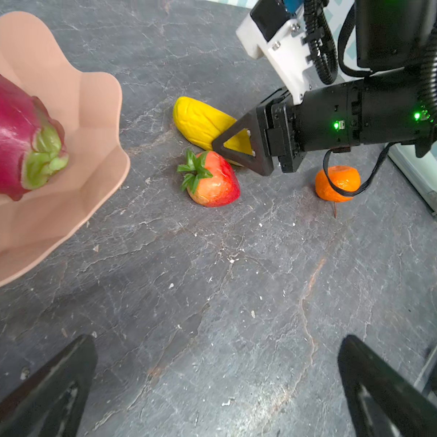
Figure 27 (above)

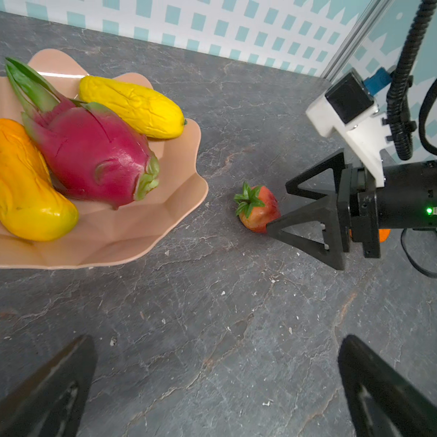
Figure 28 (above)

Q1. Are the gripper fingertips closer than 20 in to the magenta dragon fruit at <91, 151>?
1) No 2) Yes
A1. 2) Yes

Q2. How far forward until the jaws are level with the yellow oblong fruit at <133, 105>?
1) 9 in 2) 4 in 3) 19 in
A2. 1) 9 in

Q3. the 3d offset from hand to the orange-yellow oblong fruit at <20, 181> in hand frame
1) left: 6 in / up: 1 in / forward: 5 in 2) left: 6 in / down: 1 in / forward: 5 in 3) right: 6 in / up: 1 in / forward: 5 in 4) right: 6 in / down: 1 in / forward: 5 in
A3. 1) left: 6 in / up: 1 in / forward: 5 in

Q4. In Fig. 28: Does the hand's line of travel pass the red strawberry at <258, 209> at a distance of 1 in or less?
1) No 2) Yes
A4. 1) No

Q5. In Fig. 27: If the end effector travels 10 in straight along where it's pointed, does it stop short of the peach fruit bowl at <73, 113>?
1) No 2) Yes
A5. 1) No

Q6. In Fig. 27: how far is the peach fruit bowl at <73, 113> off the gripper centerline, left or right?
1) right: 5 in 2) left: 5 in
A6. 2) left: 5 in

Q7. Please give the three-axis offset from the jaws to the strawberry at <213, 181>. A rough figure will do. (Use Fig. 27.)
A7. Right: 0 in / up: 0 in / forward: 7 in

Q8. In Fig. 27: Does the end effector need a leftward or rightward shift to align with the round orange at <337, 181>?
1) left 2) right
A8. 2) right

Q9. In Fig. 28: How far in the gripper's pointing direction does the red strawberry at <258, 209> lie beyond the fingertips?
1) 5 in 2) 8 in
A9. 2) 8 in

